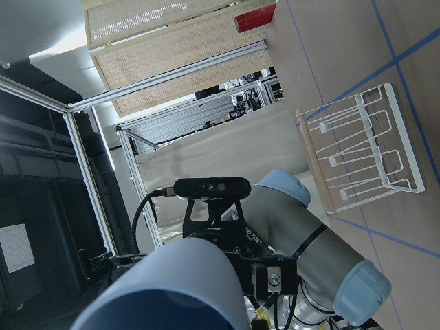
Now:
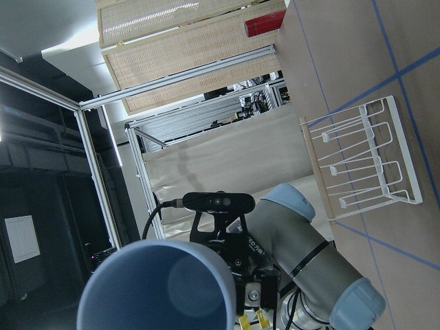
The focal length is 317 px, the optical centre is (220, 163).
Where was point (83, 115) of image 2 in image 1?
[73, 117]
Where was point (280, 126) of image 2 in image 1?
[273, 122]
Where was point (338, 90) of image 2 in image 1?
[333, 81]
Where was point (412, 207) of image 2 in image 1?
[414, 196]
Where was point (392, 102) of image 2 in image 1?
[390, 89]
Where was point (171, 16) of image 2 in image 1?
[160, 15]
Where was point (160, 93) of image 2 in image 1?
[151, 93]
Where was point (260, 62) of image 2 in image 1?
[251, 58]
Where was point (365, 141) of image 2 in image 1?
[362, 131]
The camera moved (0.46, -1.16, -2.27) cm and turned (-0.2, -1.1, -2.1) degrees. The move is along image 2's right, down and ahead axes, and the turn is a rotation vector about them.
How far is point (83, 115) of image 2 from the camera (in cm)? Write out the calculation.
In image 1: (73, 117)
Lens distortion: small
Corrected for the turn = (73, 117) rotated by (0.2, 1.1, 2.1) degrees = (82, 111)
Disparity in y = 111 - 115 = -4 px, too small to triangulate
Depth ≈ 138.0 cm
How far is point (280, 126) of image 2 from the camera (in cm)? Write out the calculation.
In image 1: (273, 122)
Lens distortion: small
Corrected for the turn = (273, 122) rotated by (0.2, 1.1, 2.1) degrees = (281, 123)
Disparity in y = 123 - 126 = -3 px, too small to triangulate
Depth ≈ 189.1 cm
